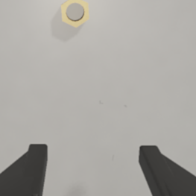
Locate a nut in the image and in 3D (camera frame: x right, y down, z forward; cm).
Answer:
(74, 21), at (-1.1, -3.6, 13.4)

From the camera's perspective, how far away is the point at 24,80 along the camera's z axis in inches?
5.85

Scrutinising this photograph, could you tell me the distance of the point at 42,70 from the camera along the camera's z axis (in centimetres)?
14.8

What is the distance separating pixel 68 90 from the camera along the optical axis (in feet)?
0.502

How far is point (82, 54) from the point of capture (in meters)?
0.147

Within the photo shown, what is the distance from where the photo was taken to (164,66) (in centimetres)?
15.3
